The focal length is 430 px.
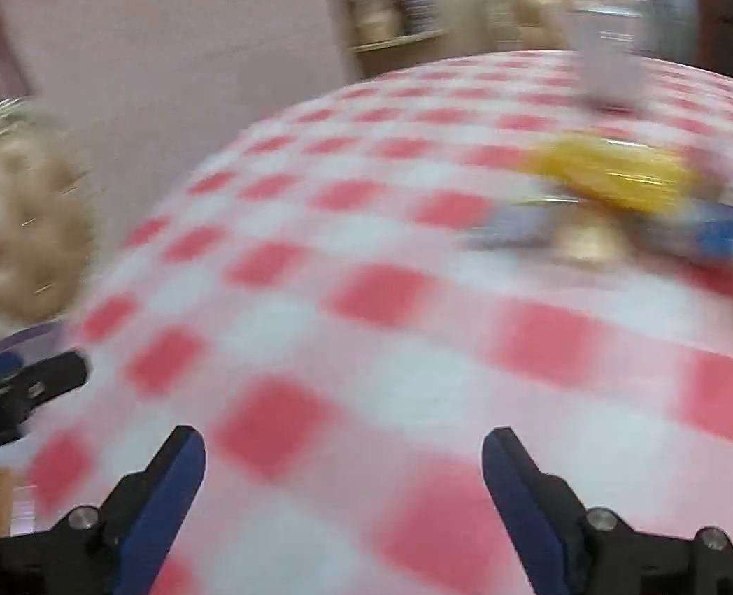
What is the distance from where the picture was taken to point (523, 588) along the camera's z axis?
0.130 meters

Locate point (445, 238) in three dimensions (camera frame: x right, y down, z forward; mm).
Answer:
(59, -44, 314)

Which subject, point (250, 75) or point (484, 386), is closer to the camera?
point (484, 386)

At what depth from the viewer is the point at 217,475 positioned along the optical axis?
0.649 feet

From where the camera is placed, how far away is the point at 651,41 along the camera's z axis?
1.241 m

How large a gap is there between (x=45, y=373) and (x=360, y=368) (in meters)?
0.163

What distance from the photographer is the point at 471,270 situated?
28.2 cm

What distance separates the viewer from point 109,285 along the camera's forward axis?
1.233 ft

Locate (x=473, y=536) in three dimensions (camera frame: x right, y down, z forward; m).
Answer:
(0.045, 0.097, 0.153)

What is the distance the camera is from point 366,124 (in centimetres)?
55.7

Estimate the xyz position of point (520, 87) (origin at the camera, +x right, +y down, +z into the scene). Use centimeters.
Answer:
(24.4, -33.1, 58.8)

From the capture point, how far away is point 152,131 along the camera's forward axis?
1084 millimetres

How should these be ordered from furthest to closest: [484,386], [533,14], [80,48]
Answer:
[533,14], [80,48], [484,386]

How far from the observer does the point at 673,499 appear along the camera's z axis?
137mm

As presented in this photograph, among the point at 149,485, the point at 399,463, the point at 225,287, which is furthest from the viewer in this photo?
the point at 225,287

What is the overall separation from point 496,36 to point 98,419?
1.436 metres

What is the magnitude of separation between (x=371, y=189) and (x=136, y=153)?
41.77 inches

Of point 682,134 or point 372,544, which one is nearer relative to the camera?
point 372,544

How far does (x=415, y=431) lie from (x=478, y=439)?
3.1 cm

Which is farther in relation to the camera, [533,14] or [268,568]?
[533,14]

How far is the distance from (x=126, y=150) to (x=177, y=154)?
0.574 ft

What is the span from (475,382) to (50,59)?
1420 mm

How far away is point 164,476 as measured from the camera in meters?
0.085
